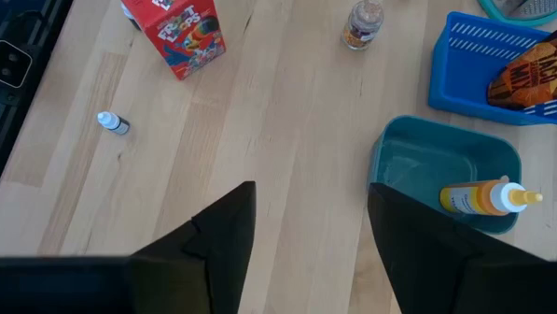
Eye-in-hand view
(1) If horizontal pixel positions are counted from the image's left edge, is the yellow-orange bottle near 483,199's value smaller or larger than the gripper's?
Solution: larger
(2) What sign is the blue tray near 499,66's horizontal offset from centre if leftward counts as positive, negative or positive?
Solution: negative
